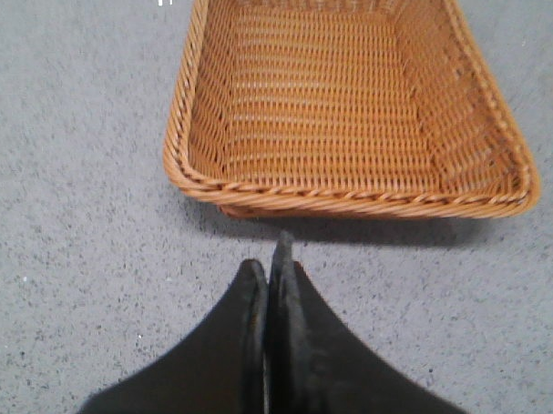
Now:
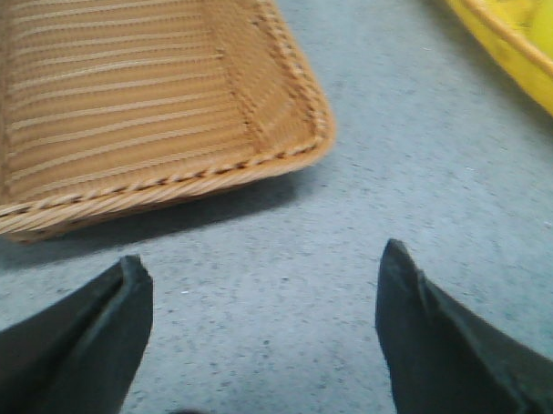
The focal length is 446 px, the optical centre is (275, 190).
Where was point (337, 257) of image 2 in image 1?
[508, 312]
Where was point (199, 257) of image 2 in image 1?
[374, 272]
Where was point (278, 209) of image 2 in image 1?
[452, 249]
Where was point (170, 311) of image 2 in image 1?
[344, 312]
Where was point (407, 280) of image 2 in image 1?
on the gripper
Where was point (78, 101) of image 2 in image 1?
[285, 109]
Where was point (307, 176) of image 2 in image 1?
[484, 225]
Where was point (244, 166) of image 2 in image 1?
[449, 202]
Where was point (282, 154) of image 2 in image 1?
[487, 200]
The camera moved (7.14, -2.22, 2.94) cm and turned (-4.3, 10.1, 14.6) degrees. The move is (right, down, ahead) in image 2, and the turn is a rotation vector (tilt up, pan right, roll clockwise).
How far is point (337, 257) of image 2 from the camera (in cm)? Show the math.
In image 1: (508, 312)
Lens distortion: small
Without the rotation = (508, 312) rotated by (4.3, -10.1, -14.6) degrees = (431, 222)
Disparity in x = 431 − 337 = 94 px
Pixels from centre = 431 − 275 = 156 px
Depth = (focal length × move right − pixels from centre × move ahead) ÷ disparity = (446 × 7.14 − 156 × 2.94) ÷ 94 = (3184.44 − 458.64) ÷ 94 = 2725.8 ÷ 94 = 29.0 cm
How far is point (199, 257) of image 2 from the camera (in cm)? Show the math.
In image 1: (374, 272)
Lens distortion: small
Without the rotation = (374, 272) rotated by (4.3, -10.1, -14.6) degrees = (307, 220)
Disparity in x = 307 − 199 = 108 px
Pixels from centre = 307 − 275 = 32 px
Depth = (focal length × move right − pixels from centre × move ahead) ÷ disparity = (446 × 7.14 − 32 × 2.94) ÷ 108 = (3184.44 − 94.08) ÷ 108 = 3090.36 ÷ 108 = 28.6 cm
